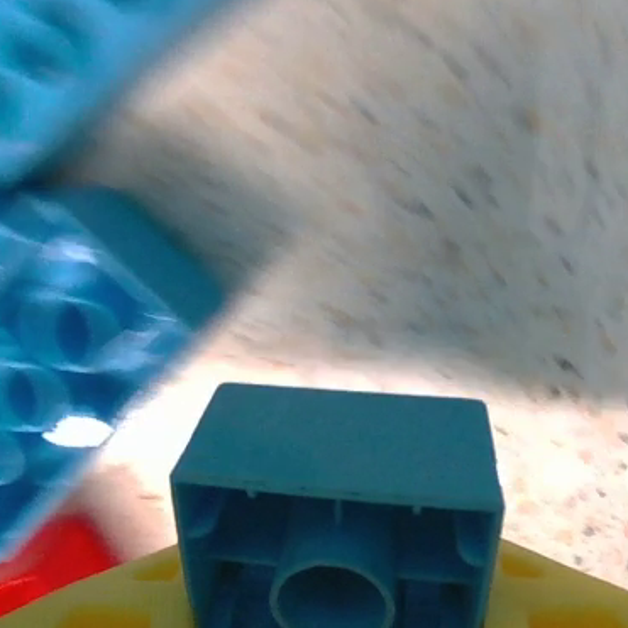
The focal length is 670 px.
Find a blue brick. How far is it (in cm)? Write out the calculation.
Position in the image: (339, 513)
Edge pixels: (181, 542), (493, 562)
Span in pixels = √((493 − 181)² + (562 − 542)²) = 313 px
Real span ≈ 3.2 cm
Depth = focal length × real span ÷ span in pixels = 670 × 3.2 ÷ 313 = 6.8 cm
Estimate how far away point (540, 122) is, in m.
0.10
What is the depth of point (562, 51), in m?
0.10
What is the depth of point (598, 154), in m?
0.10
